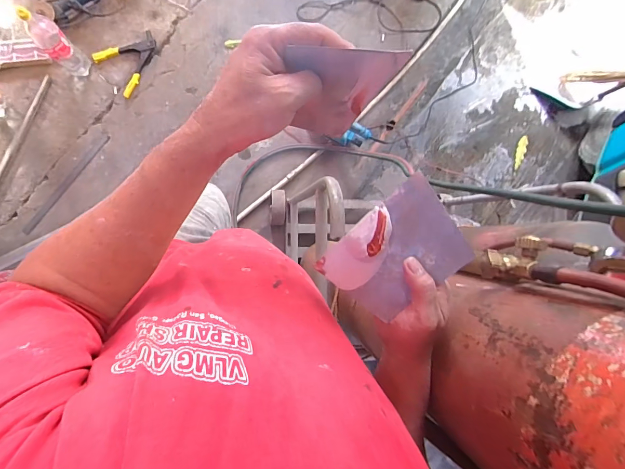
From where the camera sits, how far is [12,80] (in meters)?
1.311

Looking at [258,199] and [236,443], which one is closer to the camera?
[236,443]

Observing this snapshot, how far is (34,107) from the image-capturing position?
1.323 metres

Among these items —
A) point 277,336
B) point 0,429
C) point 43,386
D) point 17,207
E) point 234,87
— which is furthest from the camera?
point 17,207

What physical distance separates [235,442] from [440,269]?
257 millimetres

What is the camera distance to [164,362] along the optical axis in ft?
0.691

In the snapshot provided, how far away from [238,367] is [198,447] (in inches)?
2.47

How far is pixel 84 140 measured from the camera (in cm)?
136.5

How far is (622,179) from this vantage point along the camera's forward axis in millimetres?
1160

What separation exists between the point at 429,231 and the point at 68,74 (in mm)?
1633

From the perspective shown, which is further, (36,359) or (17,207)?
(17,207)

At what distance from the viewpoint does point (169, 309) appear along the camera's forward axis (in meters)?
0.284

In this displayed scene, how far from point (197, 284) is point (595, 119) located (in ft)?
8.701

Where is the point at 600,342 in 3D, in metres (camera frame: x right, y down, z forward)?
(0.199, 0.075, 0.261)

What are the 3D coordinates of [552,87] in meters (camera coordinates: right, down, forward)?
(1.392, -0.861, 2.176)

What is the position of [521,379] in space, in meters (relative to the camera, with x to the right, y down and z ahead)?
(0.161, 0.113, 0.287)

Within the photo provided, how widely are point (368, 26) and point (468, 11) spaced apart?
58.6 cm

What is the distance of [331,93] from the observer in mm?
336

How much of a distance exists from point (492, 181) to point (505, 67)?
0.710m

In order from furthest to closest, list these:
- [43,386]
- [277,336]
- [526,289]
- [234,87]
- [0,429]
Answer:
[526,289], [277,336], [234,87], [43,386], [0,429]

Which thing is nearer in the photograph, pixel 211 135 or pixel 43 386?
pixel 43 386

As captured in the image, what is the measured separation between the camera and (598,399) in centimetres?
23.6

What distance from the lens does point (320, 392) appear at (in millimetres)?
269
